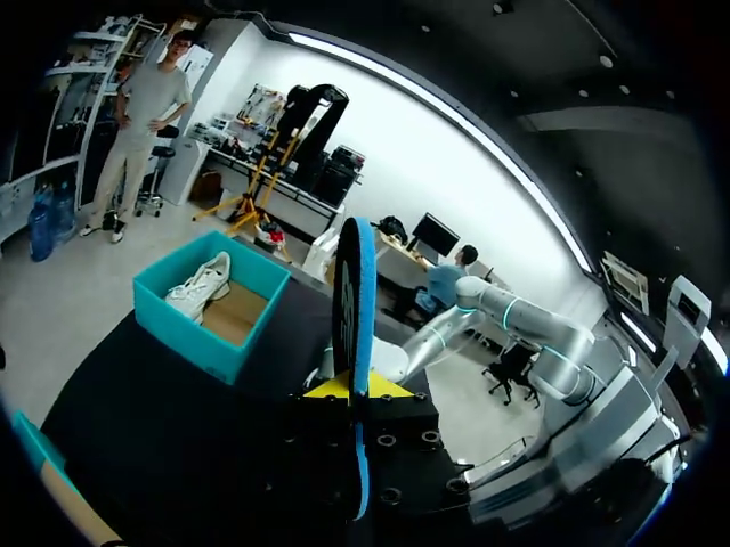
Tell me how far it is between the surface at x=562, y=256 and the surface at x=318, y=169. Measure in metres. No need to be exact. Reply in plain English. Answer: The straight-line distance between the surface at x=562, y=256 and the surface at x=318, y=169 is 4.2m.
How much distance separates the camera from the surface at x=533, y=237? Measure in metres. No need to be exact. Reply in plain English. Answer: The camera's distance to the surface at x=533, y=237 comes out to 3.1m.
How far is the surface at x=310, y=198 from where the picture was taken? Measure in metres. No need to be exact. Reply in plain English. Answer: In camera coordinates, the surface at x=310, y=198 has a depth of 2.5m.
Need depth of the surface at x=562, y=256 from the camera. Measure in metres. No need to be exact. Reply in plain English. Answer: In camera coordinates, the surface at x=562, y=256 has a depth of 3.2m.
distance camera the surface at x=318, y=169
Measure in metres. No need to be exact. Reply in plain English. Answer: Relative to the camera, the surface at x=318, y=169 sits at a depth of 2.4m.
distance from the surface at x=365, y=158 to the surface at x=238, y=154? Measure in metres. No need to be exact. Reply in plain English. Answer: As the crow flies, the surface at x=365, y=158 to the surface at x=238, y=154 is 1.6m.
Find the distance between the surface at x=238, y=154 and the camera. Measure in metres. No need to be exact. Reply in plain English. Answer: The range from the camera to the surface at x=238, y=154 is 2.4m.
